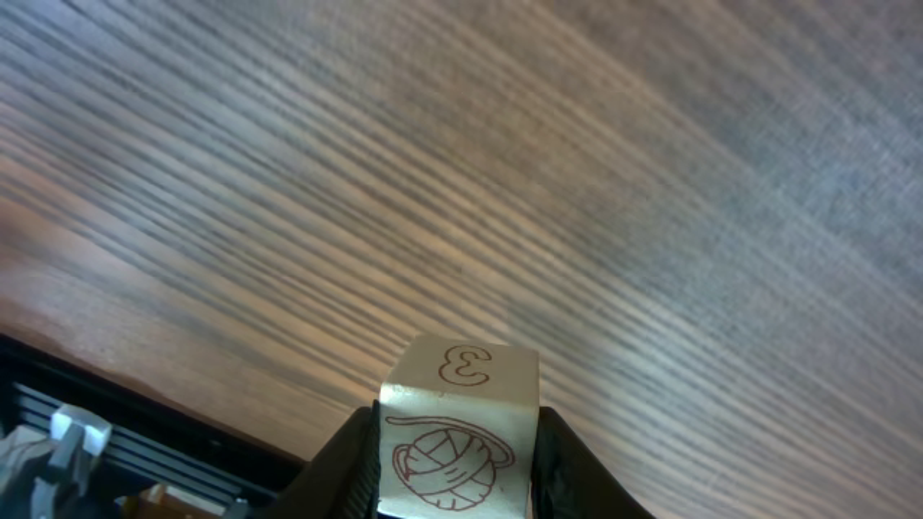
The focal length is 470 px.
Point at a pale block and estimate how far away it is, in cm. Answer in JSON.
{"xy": [459, 388], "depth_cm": 8.6}
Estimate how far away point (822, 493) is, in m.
0.195
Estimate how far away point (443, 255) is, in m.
0.152
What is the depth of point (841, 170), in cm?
11.2
